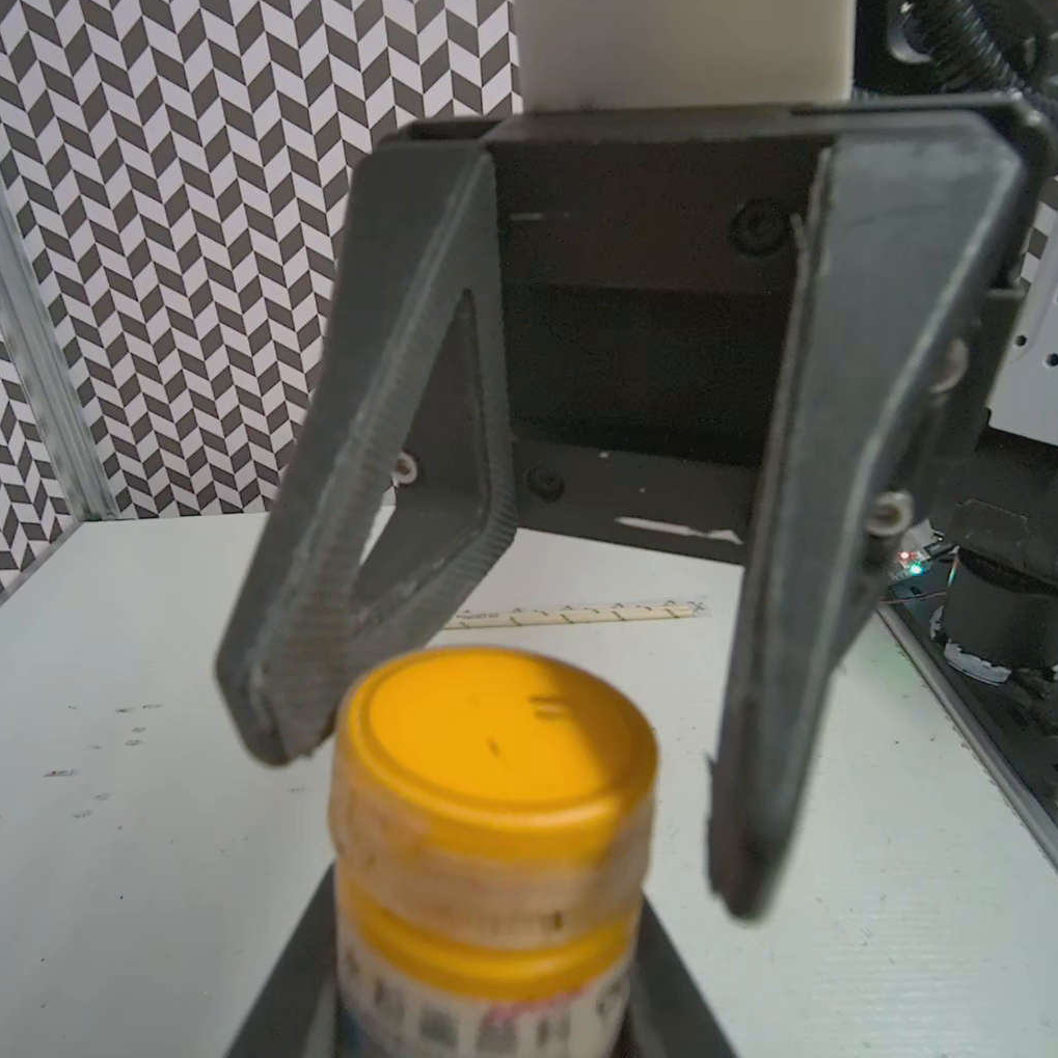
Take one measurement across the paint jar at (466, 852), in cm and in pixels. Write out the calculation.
Physical span ~ 3.0 cm
Edge pixels: (337, 852), (649, 852)
Apparent span = 649 - 337 = 312 px
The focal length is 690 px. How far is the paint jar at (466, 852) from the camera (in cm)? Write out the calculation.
Depth = focal length * physical span / apparent span = 690 * 3.0 / 312 = 6.6 cm
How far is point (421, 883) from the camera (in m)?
0.063
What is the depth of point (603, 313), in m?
0.120
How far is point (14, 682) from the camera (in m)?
0.512
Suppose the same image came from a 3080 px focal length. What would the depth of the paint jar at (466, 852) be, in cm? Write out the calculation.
Depth = focal length * physical span / apparent span = 3080 * 3.0 / 312 = 29.6 cm
